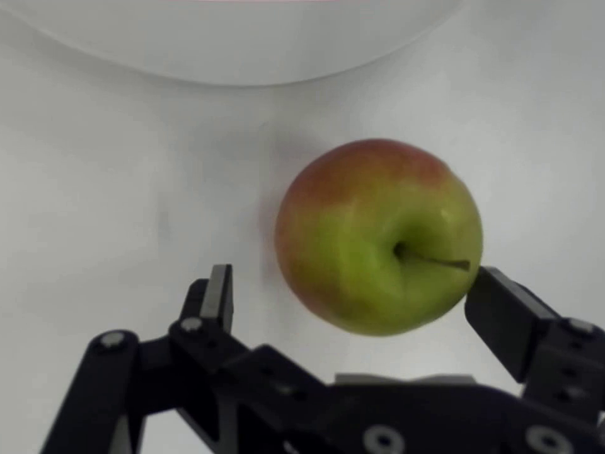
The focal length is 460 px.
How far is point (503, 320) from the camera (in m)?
0.14
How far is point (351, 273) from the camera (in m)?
0.14
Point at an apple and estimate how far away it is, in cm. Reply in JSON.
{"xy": [379, 224], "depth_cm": 14.2}
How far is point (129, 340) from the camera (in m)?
0.11
